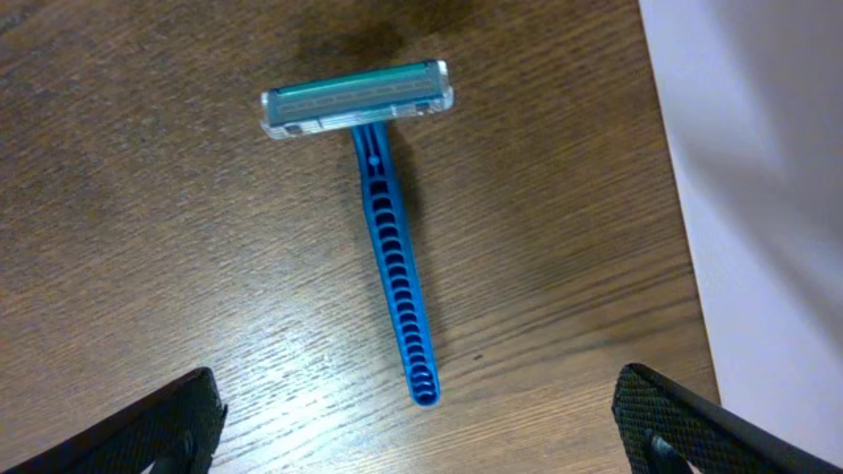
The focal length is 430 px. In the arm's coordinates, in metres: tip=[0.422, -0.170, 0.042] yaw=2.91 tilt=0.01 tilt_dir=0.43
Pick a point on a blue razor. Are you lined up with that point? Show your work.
Blue razor: at (356, 100)
Going straight down, the gripper lands at: (420, 290)
Error right in the picture: about -0.015 m
Error up in the picture: about 0.058 m
Picture right, in the arm's axes = (cos(yaw), sin(yaw)) = (cos(2.91), sin(2.91)) = (-0.973, 0.230)
Picture up, in the arm's axes = (-sin(yaw), cos(yaw)) = (-0.230, -0.973)
Move = error right * picture right + error up * picture up = -0.015 * (-0.973, 0.230) + 0.058 * (-0.230, -0.973) = (0.001, -0.060) m
Goal = tip + move = (0.422, -0.170) + (0.001, -0.060) = (0.423, -0.230) m
Length of the move = sqrt(0.001^2 + (-0.060)^2) = 0.060 m
Lined up (within 0.02 m)? 0.060 >= 0.02, so no
